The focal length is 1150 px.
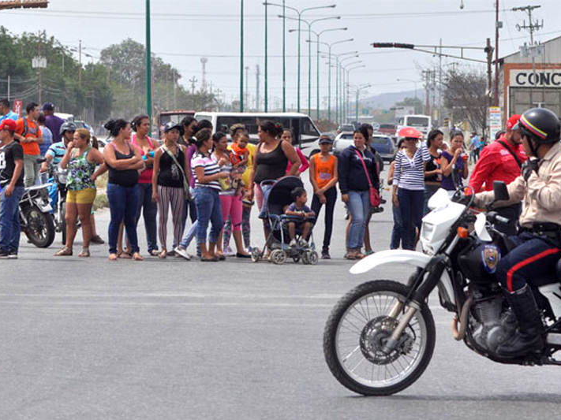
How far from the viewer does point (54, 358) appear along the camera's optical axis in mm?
7796

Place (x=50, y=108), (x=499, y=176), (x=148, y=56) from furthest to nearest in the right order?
(x=148, y=56)
(x=50, y=108)
(x=499, y=176)

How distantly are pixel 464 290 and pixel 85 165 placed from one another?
8.89 metres

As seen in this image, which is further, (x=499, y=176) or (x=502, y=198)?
(x=499, y=176)

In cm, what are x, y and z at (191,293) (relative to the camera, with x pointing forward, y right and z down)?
(1151, -89, 84)

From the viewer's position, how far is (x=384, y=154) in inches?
2227

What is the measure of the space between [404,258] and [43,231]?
408 inches

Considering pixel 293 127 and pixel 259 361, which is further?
pixel 293 127

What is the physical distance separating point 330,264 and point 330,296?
129 inches

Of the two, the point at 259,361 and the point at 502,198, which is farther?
the point at 259,361

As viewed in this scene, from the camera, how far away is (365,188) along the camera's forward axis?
1508 centimetres

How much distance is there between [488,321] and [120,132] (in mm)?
8710

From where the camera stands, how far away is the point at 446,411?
20.7 ft

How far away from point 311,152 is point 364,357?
48.4 metres

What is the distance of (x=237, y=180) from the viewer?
49.6 ft

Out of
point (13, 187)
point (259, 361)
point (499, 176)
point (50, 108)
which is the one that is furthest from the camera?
point (50, 108)

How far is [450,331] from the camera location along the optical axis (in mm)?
9344

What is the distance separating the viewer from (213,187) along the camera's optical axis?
1451cm

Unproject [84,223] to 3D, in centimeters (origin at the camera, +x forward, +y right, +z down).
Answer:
(1495, -256, 18)

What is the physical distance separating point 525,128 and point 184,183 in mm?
8875

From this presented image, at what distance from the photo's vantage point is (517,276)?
6.35 metres

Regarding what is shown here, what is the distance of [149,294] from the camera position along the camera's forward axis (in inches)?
449

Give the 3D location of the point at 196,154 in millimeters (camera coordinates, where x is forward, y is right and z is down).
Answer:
(14583, -1074, -702)
